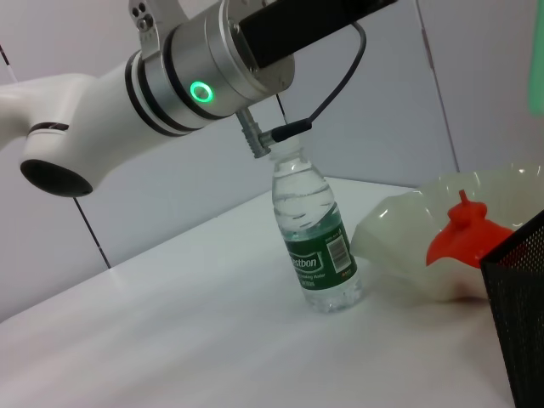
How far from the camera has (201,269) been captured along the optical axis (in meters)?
0.721

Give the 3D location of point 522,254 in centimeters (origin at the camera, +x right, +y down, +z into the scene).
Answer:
(14.2, 2.9, 30.1)

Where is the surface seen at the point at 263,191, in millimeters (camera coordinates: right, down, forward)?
(-27, -26, 979)

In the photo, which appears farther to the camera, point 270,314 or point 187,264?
point 187,264

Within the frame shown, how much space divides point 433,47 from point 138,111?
38.4 cm

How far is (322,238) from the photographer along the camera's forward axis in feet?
1.537

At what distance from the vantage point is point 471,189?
1.823 feet

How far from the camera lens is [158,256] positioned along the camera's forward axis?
0.839m

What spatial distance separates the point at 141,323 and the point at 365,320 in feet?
0.954

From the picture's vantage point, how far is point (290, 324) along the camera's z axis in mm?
503

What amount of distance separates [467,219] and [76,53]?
64.9cm

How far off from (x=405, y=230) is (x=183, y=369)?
266 mm

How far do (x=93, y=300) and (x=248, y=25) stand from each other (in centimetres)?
56.7

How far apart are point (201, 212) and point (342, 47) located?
1.281 feet

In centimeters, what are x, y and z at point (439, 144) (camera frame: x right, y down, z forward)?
(20.5, -7.7, 65.4)

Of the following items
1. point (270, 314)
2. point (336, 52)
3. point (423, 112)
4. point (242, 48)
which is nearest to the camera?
point (242, 48)

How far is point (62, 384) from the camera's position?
0.547 meters

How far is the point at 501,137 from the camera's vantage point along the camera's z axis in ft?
1.863

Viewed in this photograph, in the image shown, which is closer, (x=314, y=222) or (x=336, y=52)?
(x=314, y=222)

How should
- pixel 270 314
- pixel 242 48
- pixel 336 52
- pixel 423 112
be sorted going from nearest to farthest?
pixel 242 48, pixel 270 314, pixel 423 112, pixel 336 52

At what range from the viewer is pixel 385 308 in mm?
473

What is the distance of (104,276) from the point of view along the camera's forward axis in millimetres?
837
